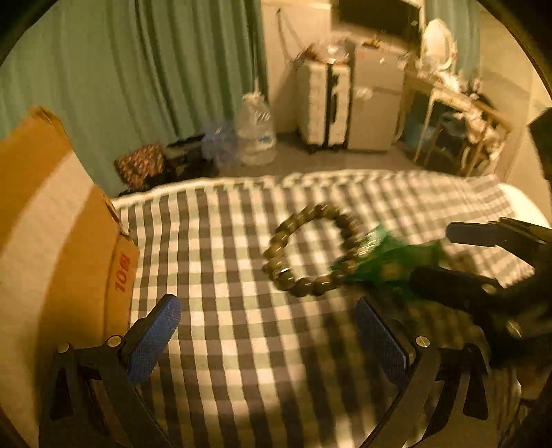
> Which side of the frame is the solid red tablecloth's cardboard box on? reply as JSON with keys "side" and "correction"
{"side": "left", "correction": "The tablecloth isn't solid red, it's dark and white checked."}
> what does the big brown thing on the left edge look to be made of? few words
Cardboard, by the look of it
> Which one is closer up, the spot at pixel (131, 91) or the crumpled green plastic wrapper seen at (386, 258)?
crumpled green plastic wrapper seen at (386, 258)
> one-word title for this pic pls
Bracelet
